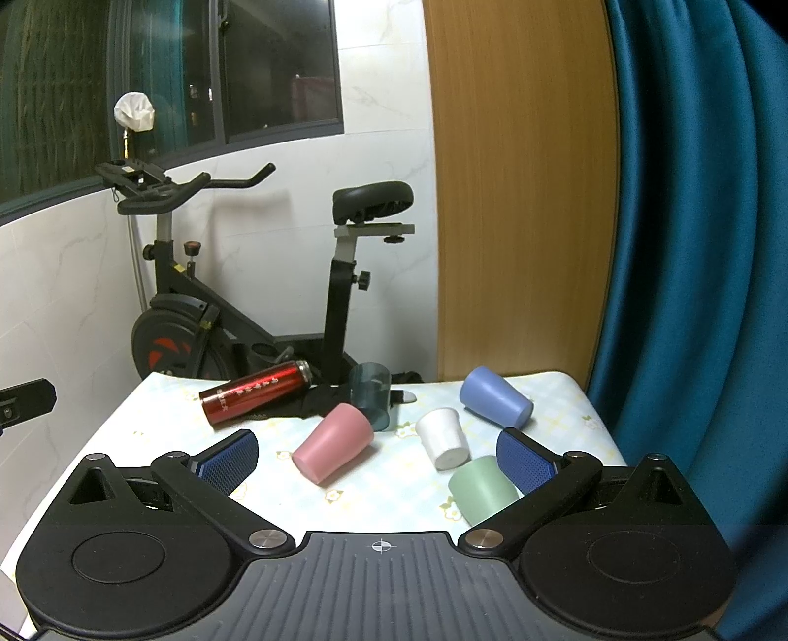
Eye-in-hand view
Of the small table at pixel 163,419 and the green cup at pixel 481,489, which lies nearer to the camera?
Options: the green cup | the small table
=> the green cup
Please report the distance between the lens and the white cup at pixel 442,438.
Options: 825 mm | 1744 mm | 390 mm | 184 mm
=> 390 mm
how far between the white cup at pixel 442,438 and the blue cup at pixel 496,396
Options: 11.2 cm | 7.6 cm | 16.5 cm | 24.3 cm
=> 11.2 cm
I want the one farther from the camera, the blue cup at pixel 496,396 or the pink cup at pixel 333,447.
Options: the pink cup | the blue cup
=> the blue cup
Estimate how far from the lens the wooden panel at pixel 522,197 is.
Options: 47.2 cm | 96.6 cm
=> 47.2 cm
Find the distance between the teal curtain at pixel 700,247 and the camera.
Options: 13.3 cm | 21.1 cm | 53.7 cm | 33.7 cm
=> 33.7 cm
